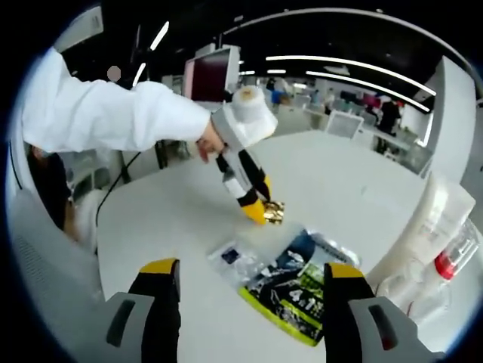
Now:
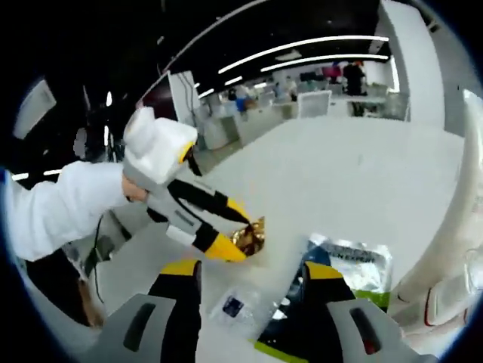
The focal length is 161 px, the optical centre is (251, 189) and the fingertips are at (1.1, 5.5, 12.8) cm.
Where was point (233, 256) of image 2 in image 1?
[257, 218]
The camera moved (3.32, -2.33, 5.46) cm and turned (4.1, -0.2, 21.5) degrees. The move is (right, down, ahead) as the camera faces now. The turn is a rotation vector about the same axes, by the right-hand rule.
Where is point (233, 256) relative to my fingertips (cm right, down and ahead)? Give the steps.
In image 1: (257, 218)
Lens distortion: too large to triangulate
Estimated depth ~ 17.4 cm
Right of the camera ~ -2.1 cm
Down from the camera ~ 7.8 cm
From the fingertips = (right, down, depth) - fingertips = (-2.1, 7.8, 17.4) - (1.1, 5.5, 12.8) = (-3.2, 2.3, 4.6) cm
Between the fingers? no
